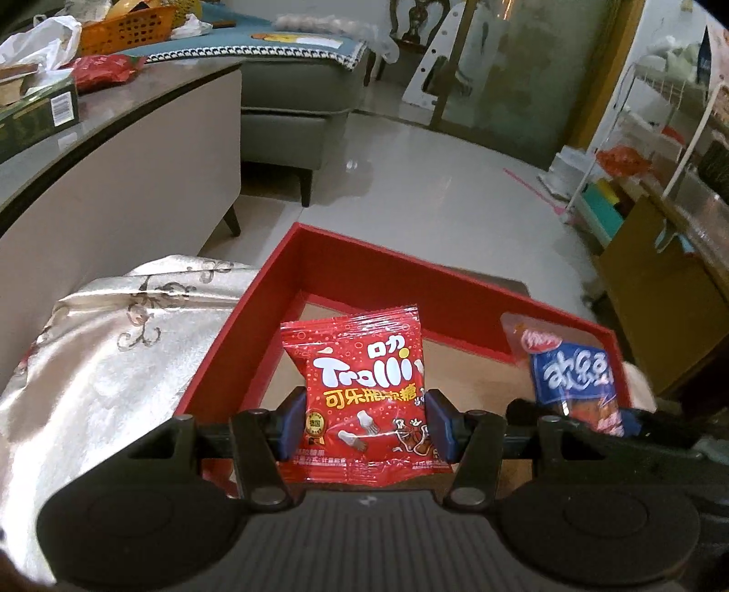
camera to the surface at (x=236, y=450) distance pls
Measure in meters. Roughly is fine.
Around 0.08 m
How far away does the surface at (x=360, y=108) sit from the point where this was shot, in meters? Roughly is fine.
Around 1.53 m
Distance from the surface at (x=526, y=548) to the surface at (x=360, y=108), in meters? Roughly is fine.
Around 1.87 m
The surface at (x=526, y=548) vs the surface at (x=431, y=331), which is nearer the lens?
The surface at (x=526, y=548)
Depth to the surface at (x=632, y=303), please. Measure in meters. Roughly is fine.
Around 0.60 m
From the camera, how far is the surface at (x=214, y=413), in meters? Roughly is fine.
Around 0.17 m
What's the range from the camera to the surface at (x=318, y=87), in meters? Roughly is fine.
Around 0.56 m
